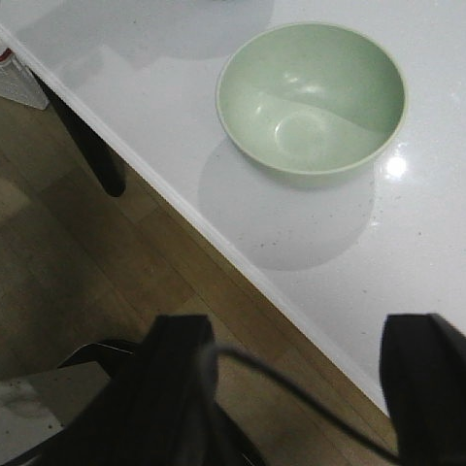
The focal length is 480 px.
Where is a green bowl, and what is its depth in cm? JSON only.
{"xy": [311, 92], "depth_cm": 38.4}
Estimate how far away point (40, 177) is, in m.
1.293
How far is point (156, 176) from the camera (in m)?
0.375
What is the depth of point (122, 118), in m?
0.397
